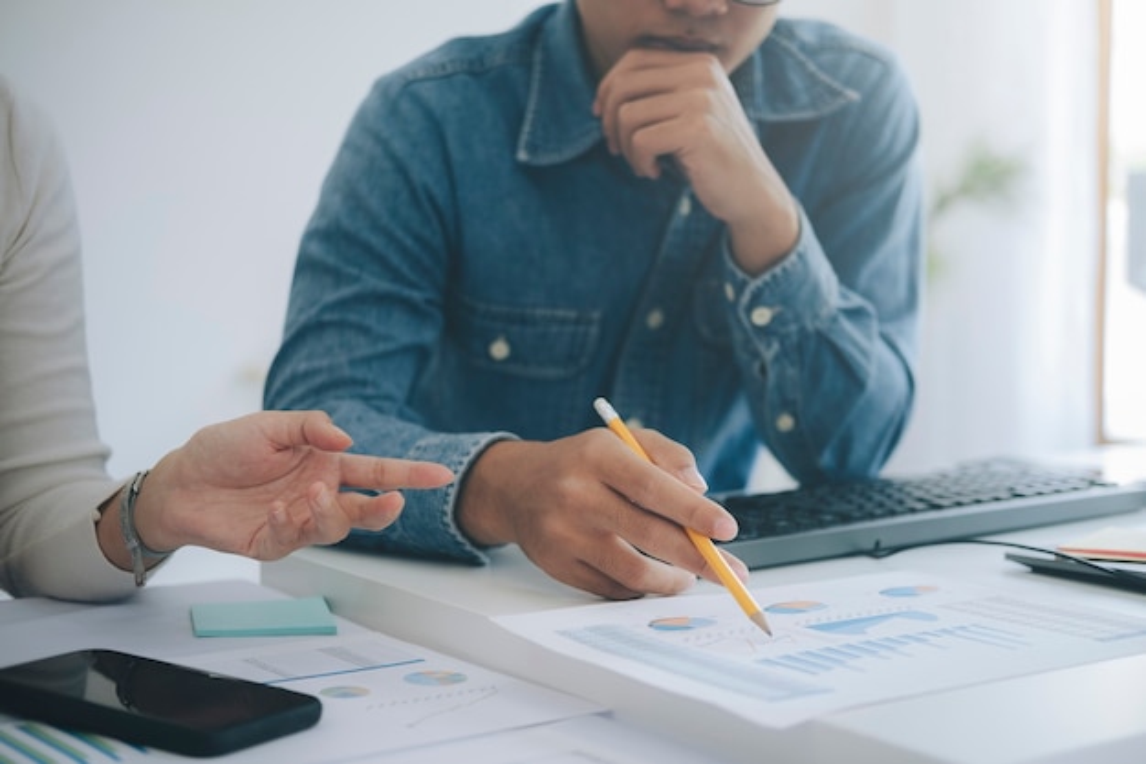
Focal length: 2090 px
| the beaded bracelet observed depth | 1.16 m |
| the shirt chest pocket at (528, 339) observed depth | 1.56 m |
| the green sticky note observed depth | 1.12 m |
